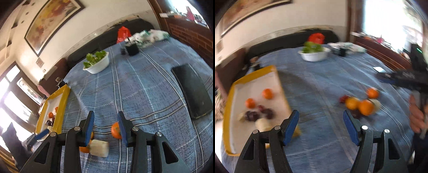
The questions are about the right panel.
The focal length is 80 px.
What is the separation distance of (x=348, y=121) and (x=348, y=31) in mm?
1820

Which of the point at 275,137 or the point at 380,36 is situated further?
the point at 380,36

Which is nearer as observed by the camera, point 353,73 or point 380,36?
point 353,73

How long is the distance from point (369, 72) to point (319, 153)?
1.223ft

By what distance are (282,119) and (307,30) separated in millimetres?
1685

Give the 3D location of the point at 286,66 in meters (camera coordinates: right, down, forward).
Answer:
(-0.168, -0.110, 0.357)

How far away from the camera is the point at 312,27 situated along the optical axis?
1.314m

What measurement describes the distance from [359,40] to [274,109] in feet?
4.853

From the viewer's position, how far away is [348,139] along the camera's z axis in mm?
141

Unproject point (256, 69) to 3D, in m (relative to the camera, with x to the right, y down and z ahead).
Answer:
(-0.336, -0.103, 0.321)

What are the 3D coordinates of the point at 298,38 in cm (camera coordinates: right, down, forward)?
(-40.5, -90.6, 121.4)

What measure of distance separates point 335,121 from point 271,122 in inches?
6.10

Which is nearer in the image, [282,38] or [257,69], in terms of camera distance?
[257,69]

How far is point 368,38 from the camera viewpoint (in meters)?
0.915

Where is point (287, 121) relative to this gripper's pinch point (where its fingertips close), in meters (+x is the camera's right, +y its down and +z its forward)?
(-0.038, 0.002, -0.047)

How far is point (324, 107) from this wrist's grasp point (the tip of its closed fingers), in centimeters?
7.5

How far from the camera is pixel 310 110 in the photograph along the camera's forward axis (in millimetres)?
198

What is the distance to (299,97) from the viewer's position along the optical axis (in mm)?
228

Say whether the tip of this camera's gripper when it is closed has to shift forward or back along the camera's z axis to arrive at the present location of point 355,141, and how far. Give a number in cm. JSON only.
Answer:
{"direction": "back", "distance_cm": 6.7}

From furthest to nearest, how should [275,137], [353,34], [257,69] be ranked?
[353,34], [257,69], [275,137]

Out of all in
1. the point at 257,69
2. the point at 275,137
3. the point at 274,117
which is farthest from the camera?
the point at 257,69

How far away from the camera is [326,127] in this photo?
164 mm

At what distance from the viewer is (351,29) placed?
4.160 ft

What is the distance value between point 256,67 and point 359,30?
1661mm

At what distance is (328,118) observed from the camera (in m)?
0.181

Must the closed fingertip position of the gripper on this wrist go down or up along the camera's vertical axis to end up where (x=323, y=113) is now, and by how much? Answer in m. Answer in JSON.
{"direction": "down", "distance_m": 0.022}

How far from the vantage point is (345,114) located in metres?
0.105
